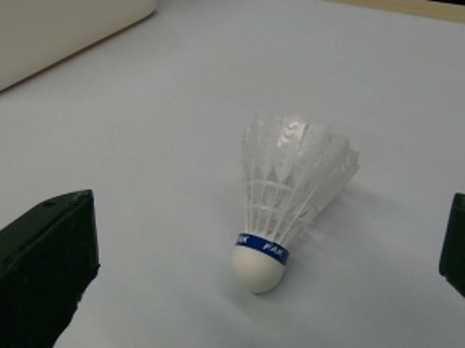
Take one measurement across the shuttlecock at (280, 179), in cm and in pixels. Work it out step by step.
Real size ≈ 7.0 cm
Edge pixels: (233, 247), (319, 123)
Size in pixels = √((319 − 233)² + (247 − 123)²) = 151 px
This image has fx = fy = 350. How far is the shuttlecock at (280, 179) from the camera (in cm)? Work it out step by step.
Depth = focal length × real size / size in pixels = 350 × 7.0 / 151 = 16.2 cm
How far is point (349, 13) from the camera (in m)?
0.366
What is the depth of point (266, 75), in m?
0.297
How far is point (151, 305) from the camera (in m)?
0.169
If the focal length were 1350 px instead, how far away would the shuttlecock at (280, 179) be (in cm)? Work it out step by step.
Depth = focal length × real size / size in pixels = 1350 × 7.0 / 151 = 62.6 cm
